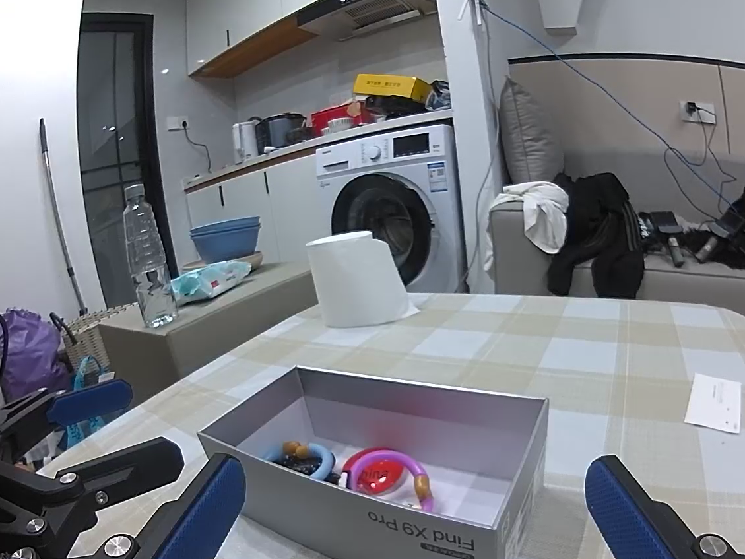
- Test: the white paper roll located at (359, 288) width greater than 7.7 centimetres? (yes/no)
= Yes
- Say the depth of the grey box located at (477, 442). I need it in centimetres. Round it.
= 24
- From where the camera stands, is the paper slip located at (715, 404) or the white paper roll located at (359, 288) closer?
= paper slip
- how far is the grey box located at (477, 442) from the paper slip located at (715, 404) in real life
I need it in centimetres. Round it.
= 22
